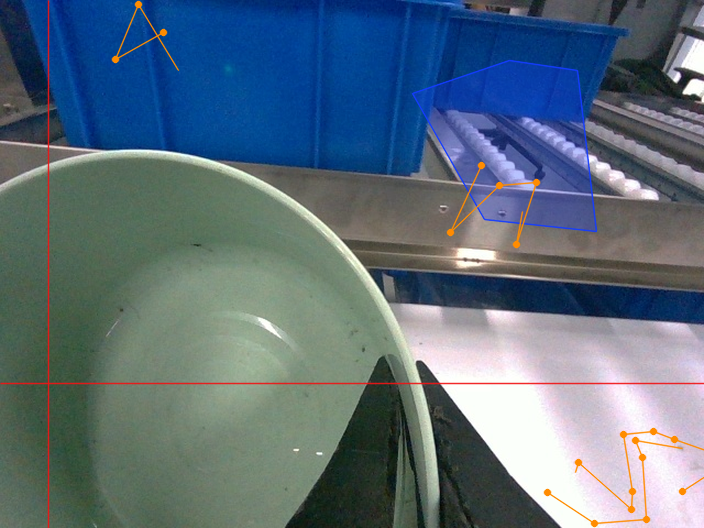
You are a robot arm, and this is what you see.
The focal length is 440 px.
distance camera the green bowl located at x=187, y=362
around 0.120m
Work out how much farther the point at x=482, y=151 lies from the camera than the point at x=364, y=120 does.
around 0.267m
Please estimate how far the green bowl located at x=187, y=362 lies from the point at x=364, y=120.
around 0.309m
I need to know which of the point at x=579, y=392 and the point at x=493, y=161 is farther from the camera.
the point at x=493, y=161
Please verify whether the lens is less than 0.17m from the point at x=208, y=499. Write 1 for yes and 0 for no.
1
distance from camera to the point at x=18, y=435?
around 0.110m
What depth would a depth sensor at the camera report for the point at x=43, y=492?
around 0.111m
